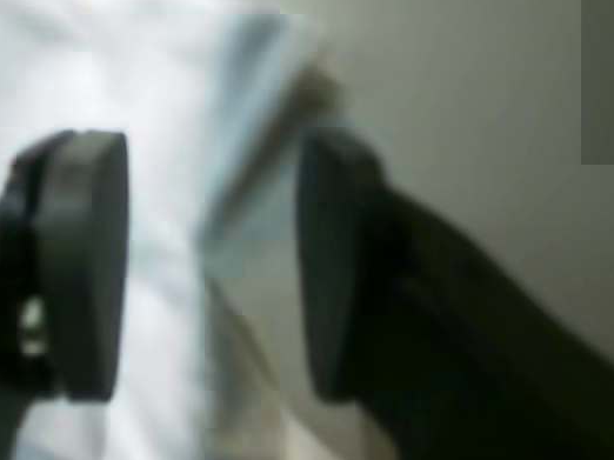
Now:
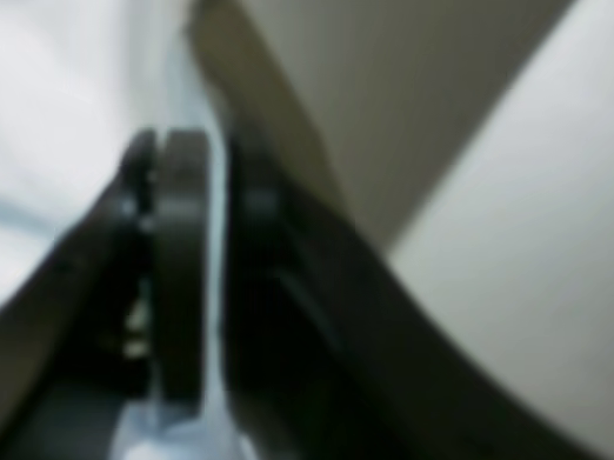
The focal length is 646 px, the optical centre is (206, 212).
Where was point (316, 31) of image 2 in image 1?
[469, 208]
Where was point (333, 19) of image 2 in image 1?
[494, 189]
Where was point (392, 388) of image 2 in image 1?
on the gripper
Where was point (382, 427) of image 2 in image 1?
on the gripper
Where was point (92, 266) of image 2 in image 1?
on the gripper
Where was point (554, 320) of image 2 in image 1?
out of view
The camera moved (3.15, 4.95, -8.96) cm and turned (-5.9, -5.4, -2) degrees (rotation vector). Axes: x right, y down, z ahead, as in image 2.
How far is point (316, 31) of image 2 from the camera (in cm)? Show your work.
Same point in image 1: (469, 208)
Lens distortion: small
With the camera's turn undone = (469, 208) rotated by (5.9, 5.4, 2) degrees = (546, 150)
Shift in x = 546 − 316 = 230 px
Pixels from centre = 546 − 206 = 340 px
Depth = (focal length × move right − pixels from centre × move ahead) ÷ shift = (646 × 3.15 − 340 × (-8.96)) ÷ 230 = (2034.9 − (-3046.4)) ÷ 230 = 5081.3 ÷ 230 = 22.1 cm
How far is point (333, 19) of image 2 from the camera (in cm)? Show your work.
Same point in image 1: (494, 189)
Lens distortion: small
With the camera's turn undone = (494, 189) rotated by (5.9, 5.4, 2) degrees = (575, 131)
Shift in x = 575 − 333 = 242 px
Pixels from centre = 575 − 206 = 369 px
Depth = (focal length × move right − pixels from centre × move ahead) ÷ shift = (646 × 3.15 − 369 × (-8.96)) ÷ 242 = (2034.9 − (-3306.24)) ÷ 242 = 5341.14 ÷ 242 = 22.1 cm
